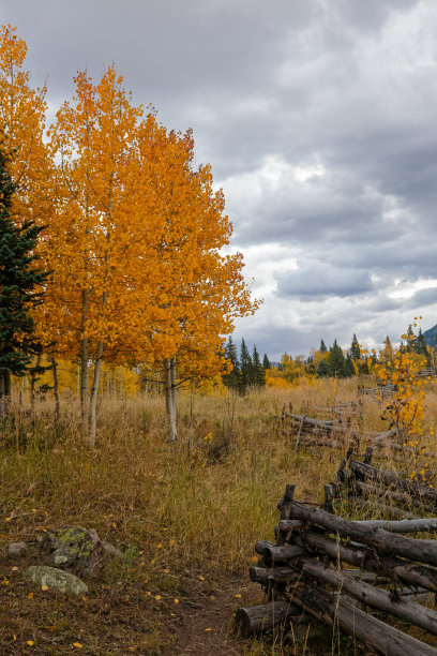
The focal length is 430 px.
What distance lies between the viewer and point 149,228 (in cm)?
1041

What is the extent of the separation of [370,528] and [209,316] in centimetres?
821

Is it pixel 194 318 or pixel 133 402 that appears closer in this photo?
pixel 194 318

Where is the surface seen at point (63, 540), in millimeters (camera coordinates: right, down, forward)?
(-1982, 2722, 5551)

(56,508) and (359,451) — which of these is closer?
(56,508)

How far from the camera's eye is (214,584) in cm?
585

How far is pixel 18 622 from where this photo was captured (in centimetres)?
420

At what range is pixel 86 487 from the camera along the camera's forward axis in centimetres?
715

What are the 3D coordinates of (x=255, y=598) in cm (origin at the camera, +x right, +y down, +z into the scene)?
(46, 340, 545)

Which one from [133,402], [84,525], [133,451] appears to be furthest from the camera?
[133,402]

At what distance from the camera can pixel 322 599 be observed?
457cm

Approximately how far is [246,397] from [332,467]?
39.1 feet

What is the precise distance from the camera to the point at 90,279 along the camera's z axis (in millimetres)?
9938

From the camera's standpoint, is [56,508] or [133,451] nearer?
[56,508]

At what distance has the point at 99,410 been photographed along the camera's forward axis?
41.1 ft

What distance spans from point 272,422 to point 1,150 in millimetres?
11730

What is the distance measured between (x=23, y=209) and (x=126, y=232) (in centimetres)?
264

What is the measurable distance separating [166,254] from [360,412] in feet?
25.8

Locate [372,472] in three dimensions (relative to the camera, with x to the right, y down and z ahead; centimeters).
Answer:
(268, 251, 755)

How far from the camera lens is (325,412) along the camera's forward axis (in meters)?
16.6

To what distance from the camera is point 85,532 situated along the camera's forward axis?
18.8 feet

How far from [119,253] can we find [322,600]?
7983 mm

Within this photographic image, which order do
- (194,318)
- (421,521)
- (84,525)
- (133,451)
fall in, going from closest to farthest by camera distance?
1. (421,521)
2. (84,525)
3. (133,451)
4. (194,318)
